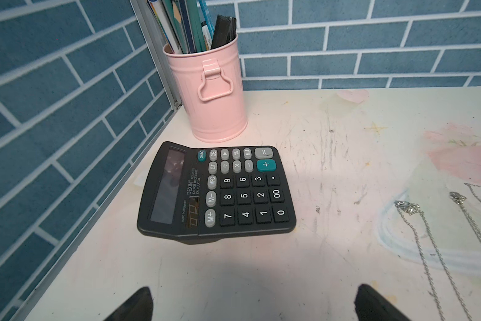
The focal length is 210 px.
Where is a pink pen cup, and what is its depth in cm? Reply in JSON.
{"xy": [206, 72], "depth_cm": 24.3}
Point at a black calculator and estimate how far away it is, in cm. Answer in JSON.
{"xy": [216, 192], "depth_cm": 21.8}
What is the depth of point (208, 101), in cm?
26.9
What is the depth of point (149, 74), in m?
0.400
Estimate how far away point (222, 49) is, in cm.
23.8
